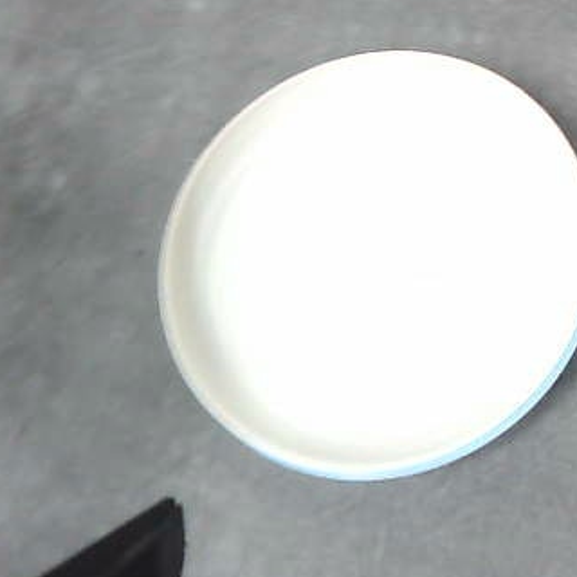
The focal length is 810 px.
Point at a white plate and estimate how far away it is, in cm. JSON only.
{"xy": [381, 256], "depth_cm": 39.7}
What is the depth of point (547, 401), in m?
0.357
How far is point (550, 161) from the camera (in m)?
0.373
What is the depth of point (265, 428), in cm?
36.6
